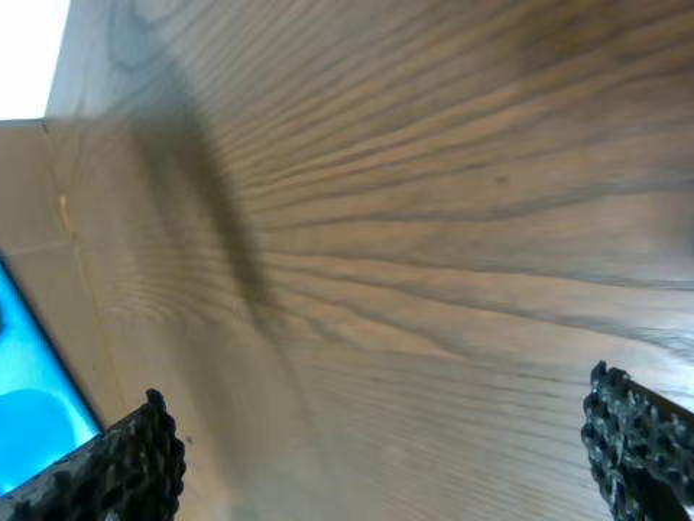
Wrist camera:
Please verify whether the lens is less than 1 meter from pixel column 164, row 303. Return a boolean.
True
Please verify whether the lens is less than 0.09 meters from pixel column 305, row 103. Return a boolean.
False
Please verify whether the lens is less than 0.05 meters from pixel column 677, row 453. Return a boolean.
False
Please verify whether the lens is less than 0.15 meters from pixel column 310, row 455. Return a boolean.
False
